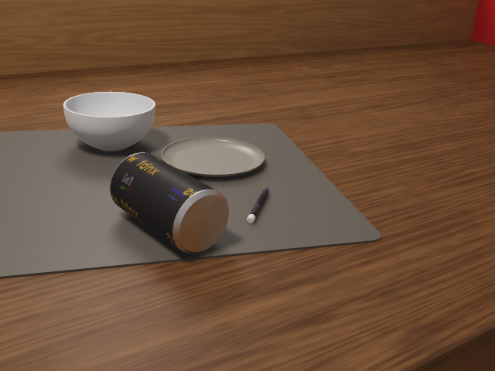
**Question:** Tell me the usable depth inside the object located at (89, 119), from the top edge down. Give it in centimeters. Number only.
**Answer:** 6

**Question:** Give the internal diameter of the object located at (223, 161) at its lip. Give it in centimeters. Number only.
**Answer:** 13

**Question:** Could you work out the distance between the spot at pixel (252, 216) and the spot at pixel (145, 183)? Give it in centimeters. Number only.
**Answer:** 12

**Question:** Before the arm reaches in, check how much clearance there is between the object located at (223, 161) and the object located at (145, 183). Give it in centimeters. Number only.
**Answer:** 7

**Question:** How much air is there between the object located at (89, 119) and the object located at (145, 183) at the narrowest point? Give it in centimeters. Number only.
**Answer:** 13

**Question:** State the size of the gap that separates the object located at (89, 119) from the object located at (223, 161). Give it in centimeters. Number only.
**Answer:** 3

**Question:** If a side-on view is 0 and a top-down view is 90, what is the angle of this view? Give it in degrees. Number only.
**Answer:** 24

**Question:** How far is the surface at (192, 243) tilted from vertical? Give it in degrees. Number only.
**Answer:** 0

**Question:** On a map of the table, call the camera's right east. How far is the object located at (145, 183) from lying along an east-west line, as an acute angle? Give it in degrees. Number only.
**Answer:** 49

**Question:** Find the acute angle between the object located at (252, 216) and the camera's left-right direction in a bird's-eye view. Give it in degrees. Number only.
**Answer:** 76

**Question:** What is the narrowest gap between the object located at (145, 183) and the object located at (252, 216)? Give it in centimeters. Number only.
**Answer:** 5

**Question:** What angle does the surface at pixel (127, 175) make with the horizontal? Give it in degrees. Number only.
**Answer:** 50

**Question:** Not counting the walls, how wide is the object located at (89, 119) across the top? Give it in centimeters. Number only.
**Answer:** 12

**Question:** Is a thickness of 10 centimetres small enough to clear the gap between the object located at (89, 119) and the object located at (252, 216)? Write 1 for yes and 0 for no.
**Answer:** 1

